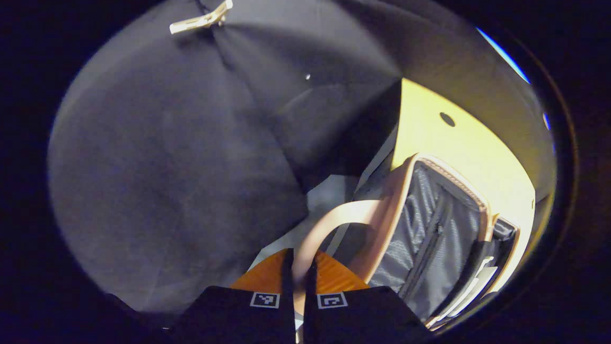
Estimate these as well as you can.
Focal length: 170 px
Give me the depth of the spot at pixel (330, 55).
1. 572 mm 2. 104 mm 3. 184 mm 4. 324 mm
4.
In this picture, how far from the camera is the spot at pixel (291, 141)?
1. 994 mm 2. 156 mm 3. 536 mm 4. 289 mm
3.
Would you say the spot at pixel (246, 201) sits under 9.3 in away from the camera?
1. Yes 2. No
2.
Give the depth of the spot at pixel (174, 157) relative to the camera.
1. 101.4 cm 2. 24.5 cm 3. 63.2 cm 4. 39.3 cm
2.
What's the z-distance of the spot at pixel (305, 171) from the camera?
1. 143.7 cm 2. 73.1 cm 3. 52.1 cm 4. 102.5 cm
2.
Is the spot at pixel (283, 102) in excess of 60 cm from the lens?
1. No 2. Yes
1.
